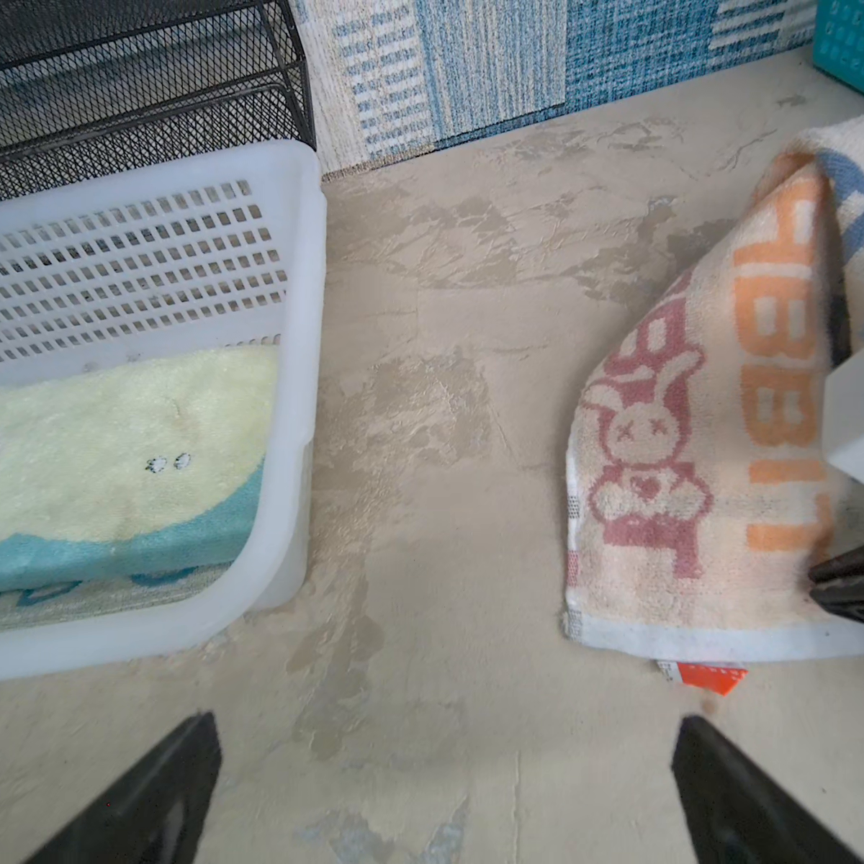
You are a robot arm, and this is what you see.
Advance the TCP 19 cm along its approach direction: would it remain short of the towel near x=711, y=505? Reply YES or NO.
NO

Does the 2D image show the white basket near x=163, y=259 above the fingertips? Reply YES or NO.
YES.

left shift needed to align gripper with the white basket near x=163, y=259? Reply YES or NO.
YES

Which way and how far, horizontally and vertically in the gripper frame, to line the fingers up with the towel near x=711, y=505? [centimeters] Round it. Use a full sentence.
To line the gripper up with the towel near x=711, y=505 in its own frame, it should move 12 cm right and 4 cm down.

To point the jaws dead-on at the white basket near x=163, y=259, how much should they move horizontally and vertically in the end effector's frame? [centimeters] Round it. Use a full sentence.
To center the white basket near x=163, y=259 on the tool axis, the gripper moves 18 cm left and 3 cm up.

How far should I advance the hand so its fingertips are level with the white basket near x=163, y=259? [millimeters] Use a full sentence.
Depth-wise, along the approach, the white basket near x=163, y=259 lies in front of the fingers by 271 mm.

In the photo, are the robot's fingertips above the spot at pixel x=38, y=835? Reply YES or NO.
YES.

